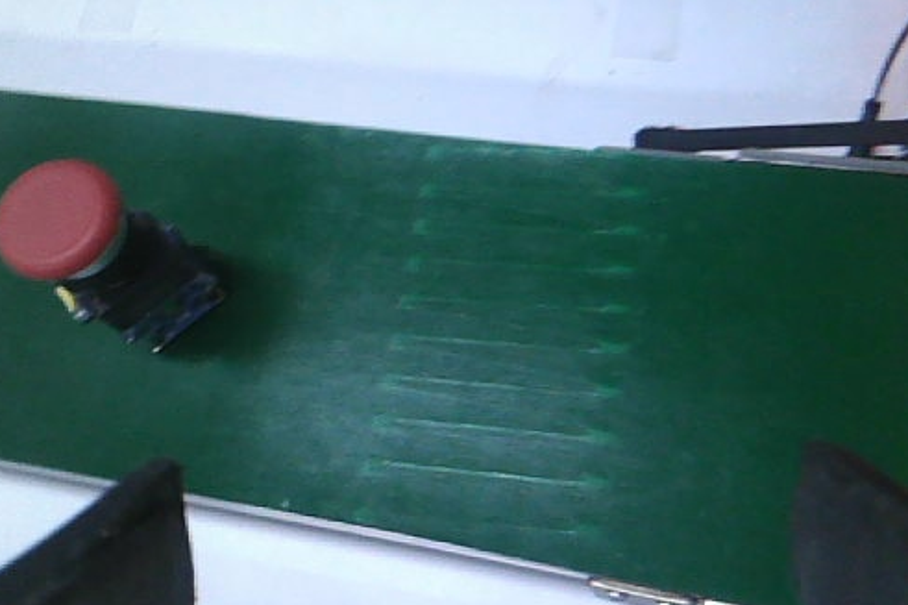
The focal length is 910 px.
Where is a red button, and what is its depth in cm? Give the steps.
Pixel: (56, 219)
Endpoints: (58, 160), (58, 278)
Apparent span = 278 − 160 = 118 px
Physical span ≈ 3.5 cm
Distance from the camera = focal length × physical span / apparent span = 910 × 3.5 / 118 = 27.0 cm
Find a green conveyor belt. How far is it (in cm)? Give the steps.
Pixel: (561, 358)
Endpoints: (413, 532), (449, 140)
Apparent span = √((449 − 413)² + (532 − 140)²) = 394 px
Physical span ≈ 14.0 cm
Distance from the camera = focal length × physical span / apparent span = 910 × 14.0 / 394 = 32.3 cm
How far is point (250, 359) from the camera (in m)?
0.317
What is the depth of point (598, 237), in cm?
31.6
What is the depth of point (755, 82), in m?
0.408
